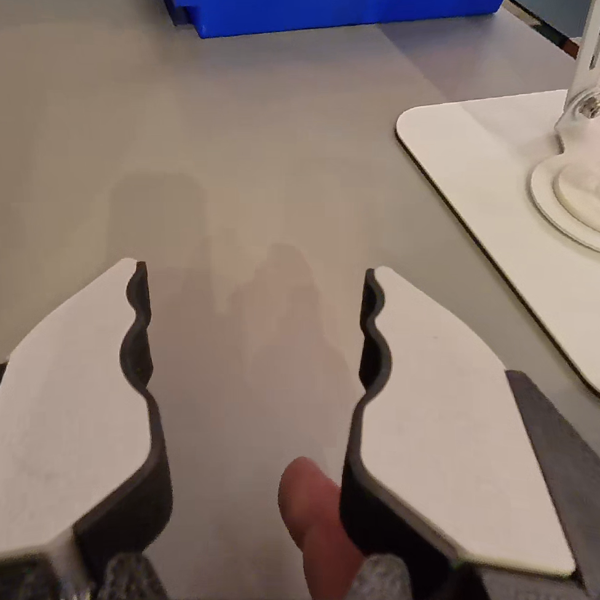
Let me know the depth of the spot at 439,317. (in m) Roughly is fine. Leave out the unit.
0.11
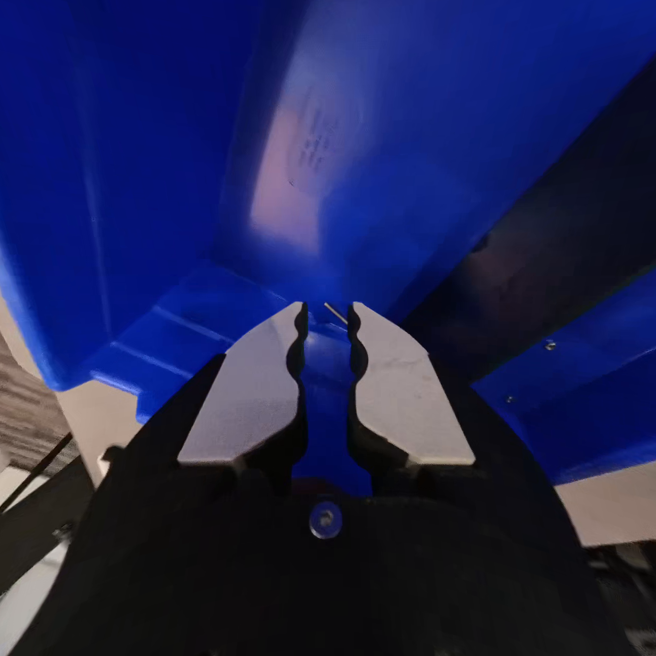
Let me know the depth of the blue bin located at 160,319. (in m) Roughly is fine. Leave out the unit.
0.14
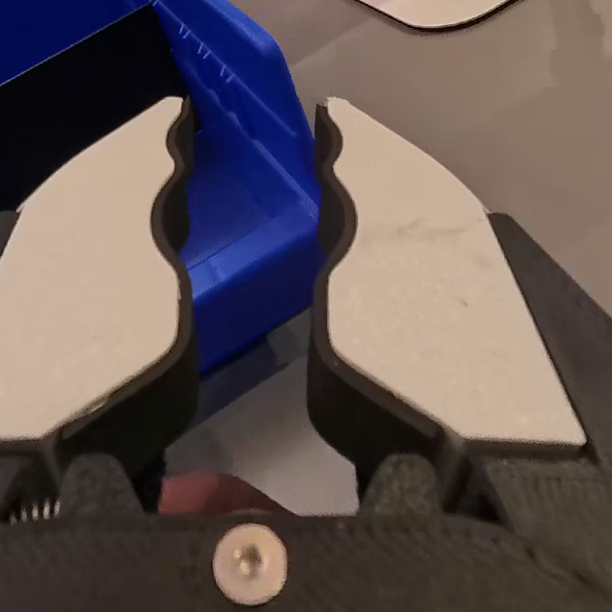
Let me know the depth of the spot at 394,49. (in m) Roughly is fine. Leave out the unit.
0.29
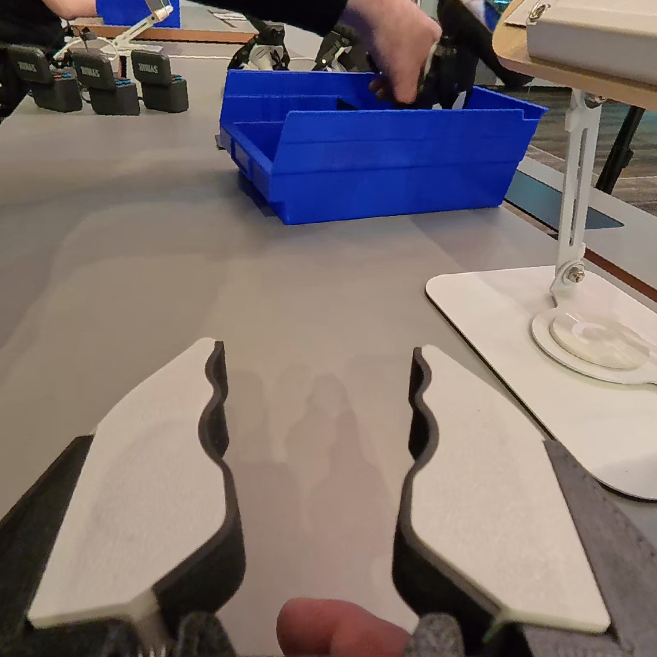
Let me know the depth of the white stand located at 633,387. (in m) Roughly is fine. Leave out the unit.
0.29
